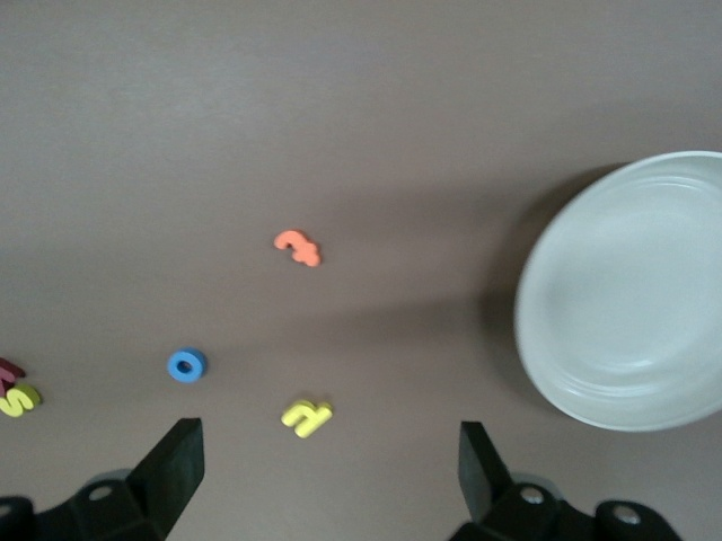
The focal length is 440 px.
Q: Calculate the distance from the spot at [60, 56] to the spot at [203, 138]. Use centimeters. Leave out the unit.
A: 9.5
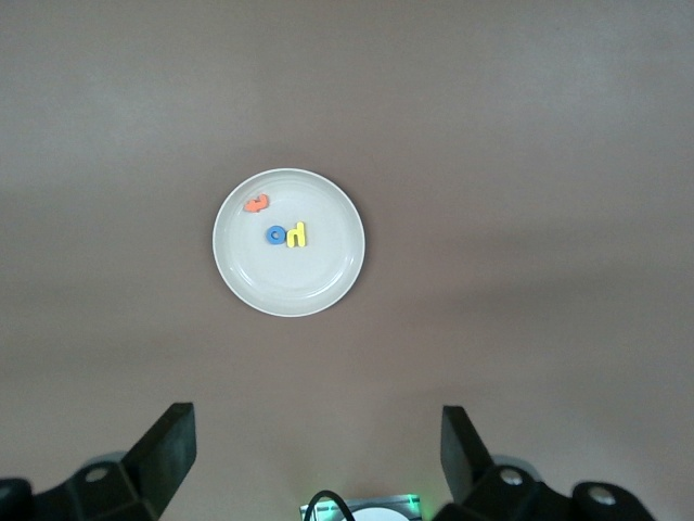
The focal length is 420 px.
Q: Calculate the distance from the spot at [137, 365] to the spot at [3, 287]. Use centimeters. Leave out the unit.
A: 20.8
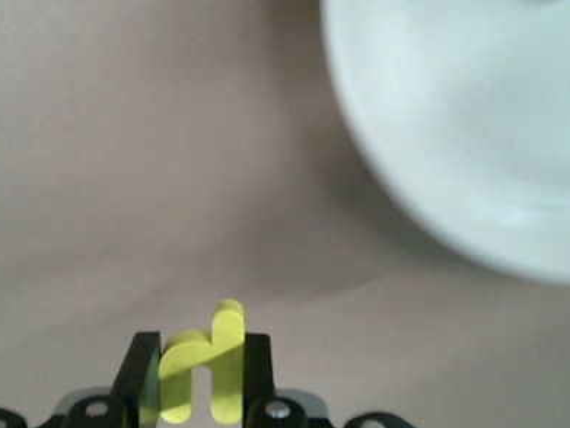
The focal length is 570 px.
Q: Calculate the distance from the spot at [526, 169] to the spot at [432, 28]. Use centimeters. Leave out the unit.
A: 6.2
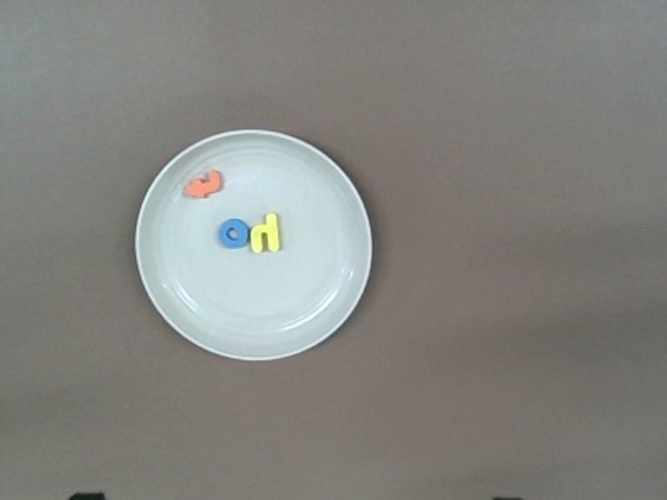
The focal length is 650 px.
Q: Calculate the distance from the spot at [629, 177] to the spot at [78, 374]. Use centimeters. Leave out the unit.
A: 52.6
